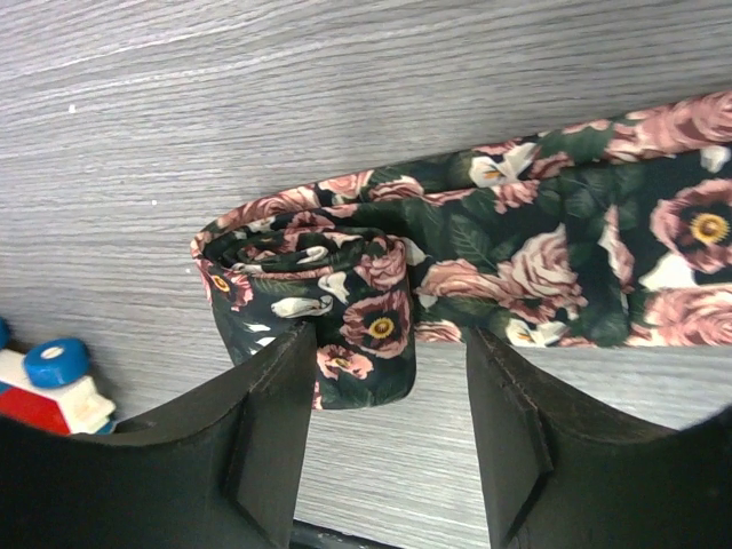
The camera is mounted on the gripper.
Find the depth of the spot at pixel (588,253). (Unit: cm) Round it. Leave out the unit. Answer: 12
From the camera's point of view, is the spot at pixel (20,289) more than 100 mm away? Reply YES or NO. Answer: YES.
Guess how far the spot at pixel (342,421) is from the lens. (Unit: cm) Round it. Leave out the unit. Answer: 21
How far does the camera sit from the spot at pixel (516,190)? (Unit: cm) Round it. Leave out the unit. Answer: 13
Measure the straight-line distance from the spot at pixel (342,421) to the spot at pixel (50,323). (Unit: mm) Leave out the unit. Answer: 175
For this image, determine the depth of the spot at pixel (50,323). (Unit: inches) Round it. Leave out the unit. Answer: 11
